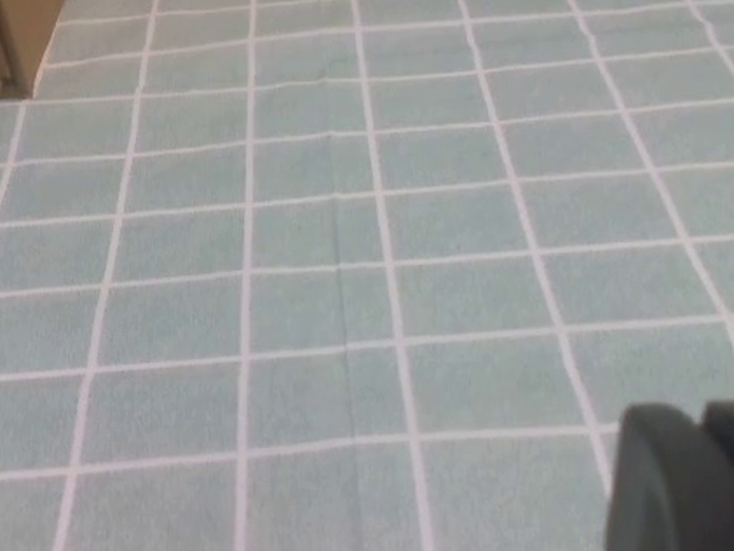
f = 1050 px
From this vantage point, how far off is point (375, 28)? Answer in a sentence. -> Relative to the camera, point (375, 28) sits at a depth of 19 inches.
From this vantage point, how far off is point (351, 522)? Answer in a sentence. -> Relative to the camera, point (351, 522) sits at a depth of 11 inches.
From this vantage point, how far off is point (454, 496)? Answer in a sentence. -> Relative to the camera, point (454, 496) sits at a depth of 11 inches.
